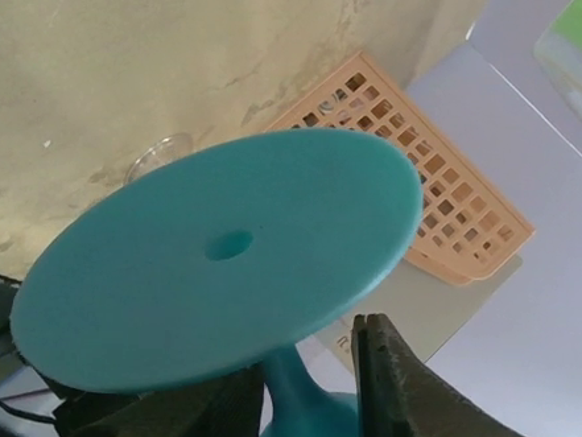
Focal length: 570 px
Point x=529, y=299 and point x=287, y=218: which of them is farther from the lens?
point x=529, y=299
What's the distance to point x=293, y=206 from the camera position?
0.118 meters
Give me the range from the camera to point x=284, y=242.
0.110 meters
